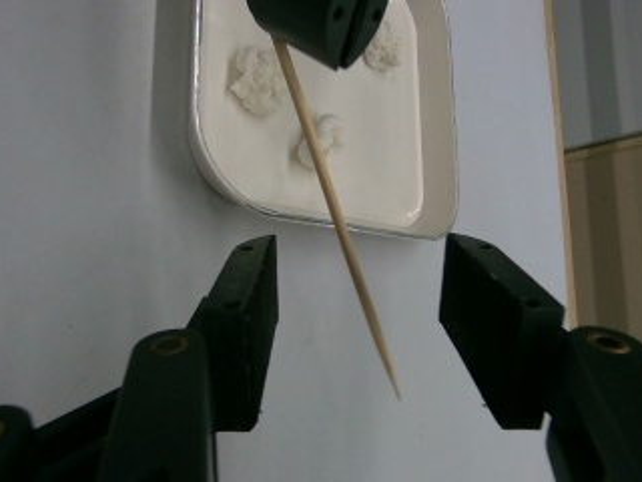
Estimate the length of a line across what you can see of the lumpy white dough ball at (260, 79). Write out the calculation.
Actual span: about 2.2 cm
Edge pixels: (256, 113), (264, 49)
Span in pixels = sqrt((264 - 256)^2 + (113 - 49)^2) = 64 px
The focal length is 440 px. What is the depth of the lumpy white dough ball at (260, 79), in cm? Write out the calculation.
Depth = focal length * actual span / span in pixels = 440 * 2.2 / 64 = 15.1 cm
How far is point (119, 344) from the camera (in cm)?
12.1
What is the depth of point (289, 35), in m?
0.084
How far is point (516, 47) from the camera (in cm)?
36.7
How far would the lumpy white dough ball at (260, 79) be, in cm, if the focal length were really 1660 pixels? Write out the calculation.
Depth = focal length * actual span / span in pixels = 1660 * 2.2 / 64 = 57.1 cm
